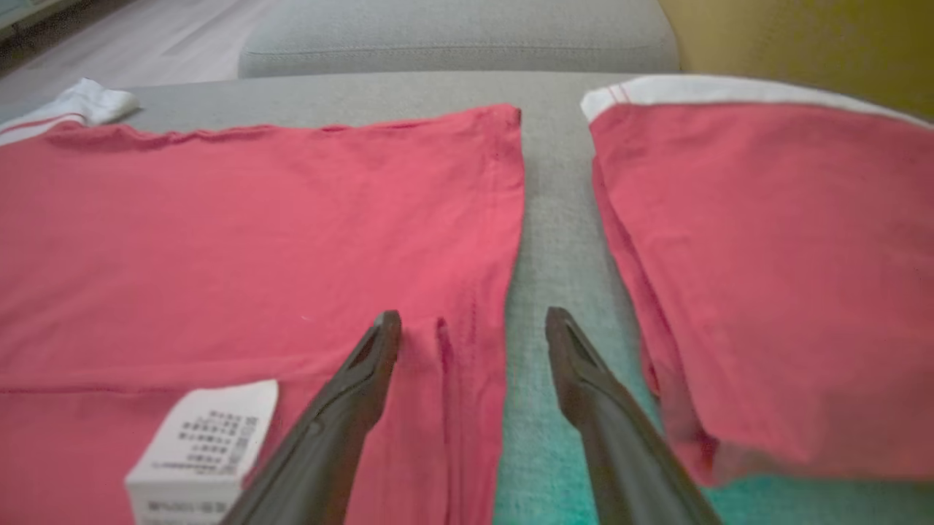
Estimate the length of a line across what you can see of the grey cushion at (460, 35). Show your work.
Real span ≈ 49.7 cm
Edges: (248, 39), (671, 33)
Span in the image = √((671 - 248)² + (39 - 33)²) = 423 px
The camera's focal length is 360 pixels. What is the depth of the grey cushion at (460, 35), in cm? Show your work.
Distance from the camera = focal length × real span / span in the image = 360 × 49.7 / 423 = 42.3 cm
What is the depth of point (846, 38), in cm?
29.0
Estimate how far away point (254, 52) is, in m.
0.420
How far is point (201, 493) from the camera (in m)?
0.083
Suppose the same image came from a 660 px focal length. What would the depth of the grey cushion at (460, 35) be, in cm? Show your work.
Distance from the camera = focal length × real span / span in the image = 660 × 49.7 / 423 = 77.5 cm
